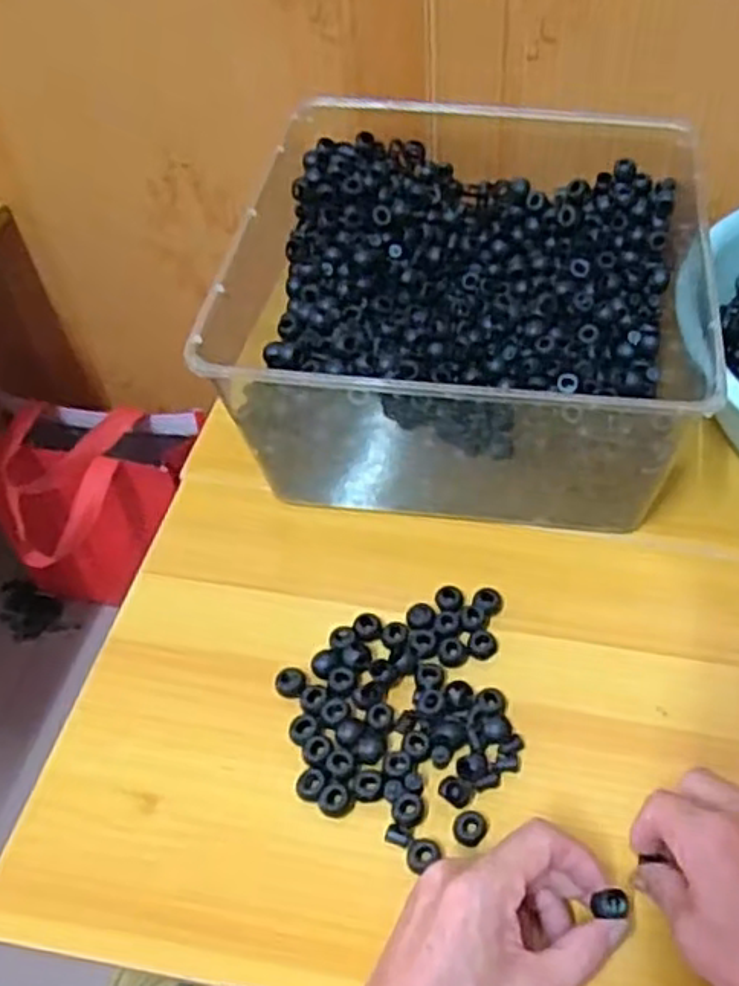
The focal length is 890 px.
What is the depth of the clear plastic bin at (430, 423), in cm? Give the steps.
Opposite edges: (182, 352), (721, 352)
Real size ≈ 38.9 cm
Apparent size = 721 - 182 = 539 px
Depth = focal length × real size / apparent size = 890 × 38.9 / 539 = 64.2 cm
